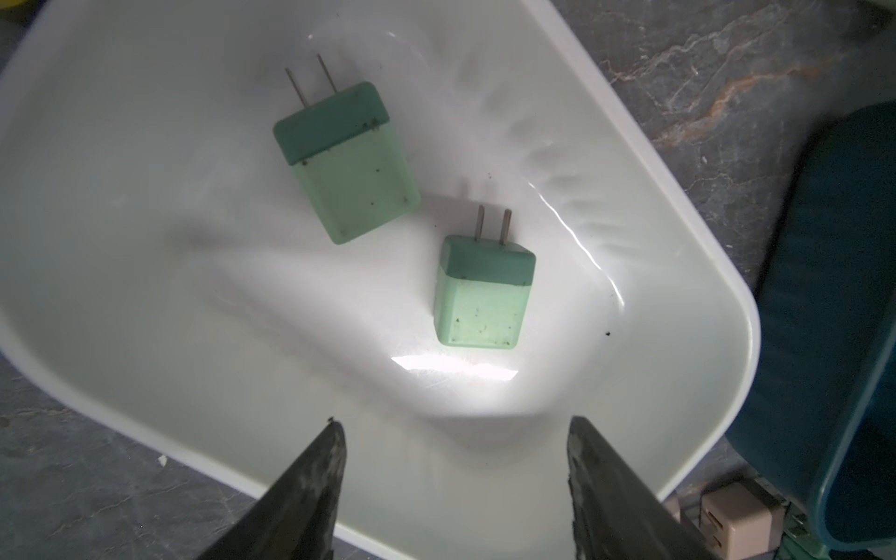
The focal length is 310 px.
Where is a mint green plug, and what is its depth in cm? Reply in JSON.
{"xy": [337, 141], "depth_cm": 11.5}
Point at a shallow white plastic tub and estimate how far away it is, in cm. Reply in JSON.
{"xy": [194, 319], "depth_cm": 12.2}
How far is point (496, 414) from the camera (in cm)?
18.9
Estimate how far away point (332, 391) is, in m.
0.155
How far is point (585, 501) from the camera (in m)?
0.086
